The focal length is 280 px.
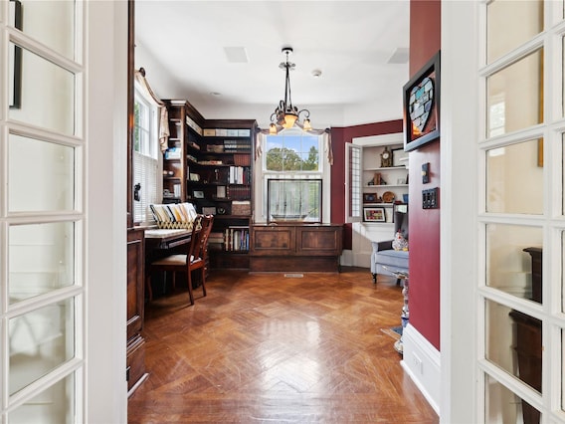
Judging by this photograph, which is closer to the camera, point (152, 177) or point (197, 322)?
point (197, 322)

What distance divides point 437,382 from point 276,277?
3.33m

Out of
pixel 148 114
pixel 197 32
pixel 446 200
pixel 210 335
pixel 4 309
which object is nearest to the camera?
pixel 4 309

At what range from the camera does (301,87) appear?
183 inches

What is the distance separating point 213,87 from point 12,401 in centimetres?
472

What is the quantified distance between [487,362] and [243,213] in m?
4.57

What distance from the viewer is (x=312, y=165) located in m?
5.65

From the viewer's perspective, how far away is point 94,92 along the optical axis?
3.29 feet

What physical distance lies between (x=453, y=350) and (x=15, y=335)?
1.43m

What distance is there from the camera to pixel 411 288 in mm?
1971

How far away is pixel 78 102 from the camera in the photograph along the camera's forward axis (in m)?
0.97

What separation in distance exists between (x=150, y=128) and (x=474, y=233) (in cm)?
420

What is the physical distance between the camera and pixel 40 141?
888 mm

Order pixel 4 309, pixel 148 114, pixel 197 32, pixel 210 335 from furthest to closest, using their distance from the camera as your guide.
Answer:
1. pixel 148 114
2. pixel 197 32
3. pixel 210 335
4. pixel 4 309

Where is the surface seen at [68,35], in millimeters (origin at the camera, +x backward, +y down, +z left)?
(-954, -593, 719)

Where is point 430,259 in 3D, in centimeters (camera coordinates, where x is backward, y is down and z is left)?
(-169, 29, -90)

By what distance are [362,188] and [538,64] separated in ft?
15.6

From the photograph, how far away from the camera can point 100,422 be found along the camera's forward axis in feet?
3.40

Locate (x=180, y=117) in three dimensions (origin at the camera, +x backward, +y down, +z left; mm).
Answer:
(-4301, -1434, 1549)

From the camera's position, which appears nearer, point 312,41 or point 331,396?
point 331,396

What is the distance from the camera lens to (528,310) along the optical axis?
0.81 meters

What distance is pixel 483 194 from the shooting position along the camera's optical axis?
97cm
